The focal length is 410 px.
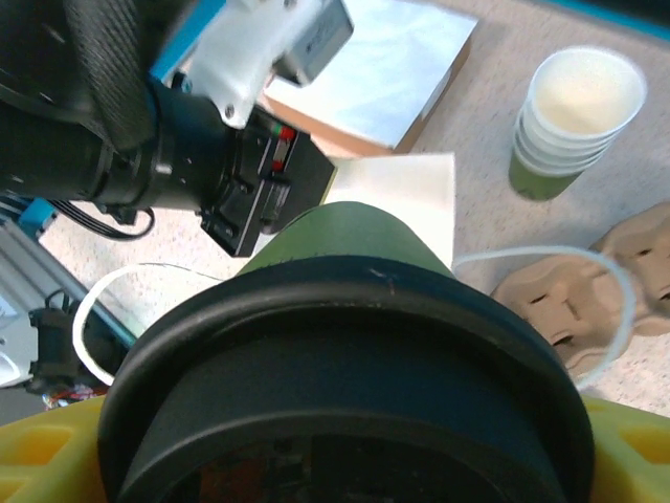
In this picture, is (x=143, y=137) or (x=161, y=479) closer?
(x=161, y=479)

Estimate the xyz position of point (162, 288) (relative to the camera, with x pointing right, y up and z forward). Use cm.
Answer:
(-24.2, -4.6, 56.9)

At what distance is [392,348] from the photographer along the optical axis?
0.193 ft

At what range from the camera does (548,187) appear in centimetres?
43.5

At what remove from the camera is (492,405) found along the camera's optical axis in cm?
5.8

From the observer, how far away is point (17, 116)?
125 mm

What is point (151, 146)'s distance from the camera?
16.1cm

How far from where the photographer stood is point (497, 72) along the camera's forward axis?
1.823 feet

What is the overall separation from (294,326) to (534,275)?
1.231 feet

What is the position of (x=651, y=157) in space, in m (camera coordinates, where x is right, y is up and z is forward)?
(0.374, 0.116, 0.481)

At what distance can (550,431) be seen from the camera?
70 mm

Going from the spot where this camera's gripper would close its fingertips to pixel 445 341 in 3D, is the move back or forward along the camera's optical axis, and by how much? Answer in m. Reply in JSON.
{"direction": "back", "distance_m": 0.030}

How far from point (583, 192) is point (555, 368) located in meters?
0.507

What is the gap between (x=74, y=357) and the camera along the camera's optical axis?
45.3cm

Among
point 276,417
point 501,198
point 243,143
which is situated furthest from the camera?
point 501,198

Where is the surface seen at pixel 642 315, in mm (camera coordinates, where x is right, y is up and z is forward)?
(268, -53, 355)

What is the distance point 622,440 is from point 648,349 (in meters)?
0.462

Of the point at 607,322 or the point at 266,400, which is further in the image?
the point at 607,322

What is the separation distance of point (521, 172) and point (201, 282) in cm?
42.1

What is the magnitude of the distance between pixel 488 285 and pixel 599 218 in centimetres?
15.1

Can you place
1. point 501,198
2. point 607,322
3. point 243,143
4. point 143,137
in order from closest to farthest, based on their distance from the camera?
point 143,137
point 243,143
point 607,322
point 501,198

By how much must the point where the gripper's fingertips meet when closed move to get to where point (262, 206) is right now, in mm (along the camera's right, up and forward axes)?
(-36, 57, 99)

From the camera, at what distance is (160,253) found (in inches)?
23.12

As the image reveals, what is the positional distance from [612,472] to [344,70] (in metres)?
0.548

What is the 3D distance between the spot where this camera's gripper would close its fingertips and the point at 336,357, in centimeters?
4.2

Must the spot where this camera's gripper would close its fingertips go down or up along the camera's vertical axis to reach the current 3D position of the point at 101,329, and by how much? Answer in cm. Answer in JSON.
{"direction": "down", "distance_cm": 6.5}
